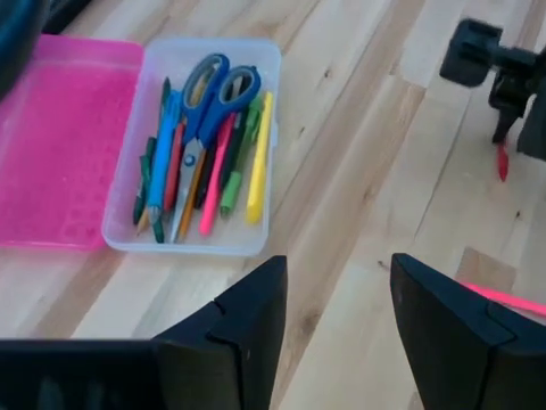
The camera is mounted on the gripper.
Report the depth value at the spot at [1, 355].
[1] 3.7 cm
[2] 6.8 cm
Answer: 1
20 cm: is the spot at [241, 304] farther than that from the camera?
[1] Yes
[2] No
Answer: 2
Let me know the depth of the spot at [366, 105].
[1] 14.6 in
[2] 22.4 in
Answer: 1
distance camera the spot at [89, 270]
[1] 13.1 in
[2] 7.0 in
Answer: 1
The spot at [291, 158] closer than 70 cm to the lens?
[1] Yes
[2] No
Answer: 1
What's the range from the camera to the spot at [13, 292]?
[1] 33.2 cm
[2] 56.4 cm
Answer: 1
